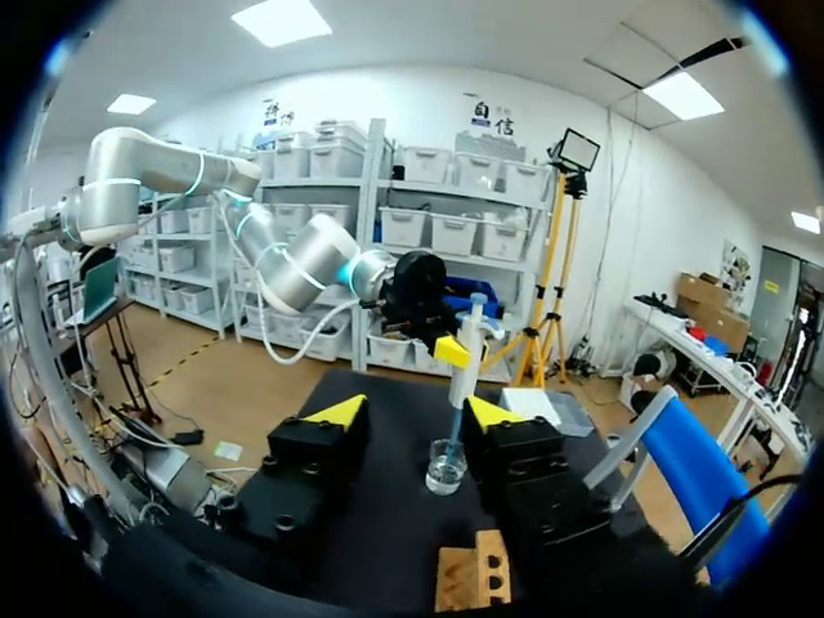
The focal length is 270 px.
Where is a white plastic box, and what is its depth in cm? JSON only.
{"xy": [453, 232], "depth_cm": 157.3}
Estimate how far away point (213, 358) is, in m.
1.734
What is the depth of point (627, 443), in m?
0.231
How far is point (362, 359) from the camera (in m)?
1.951
